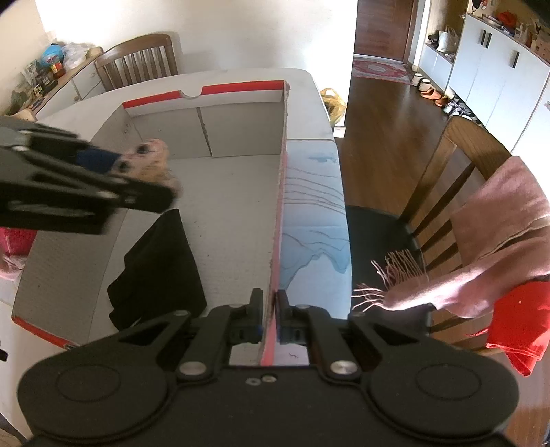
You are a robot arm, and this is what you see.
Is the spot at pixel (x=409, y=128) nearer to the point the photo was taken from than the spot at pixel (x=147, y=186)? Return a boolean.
false
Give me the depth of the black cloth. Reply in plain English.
I'd say 23.1 cm.
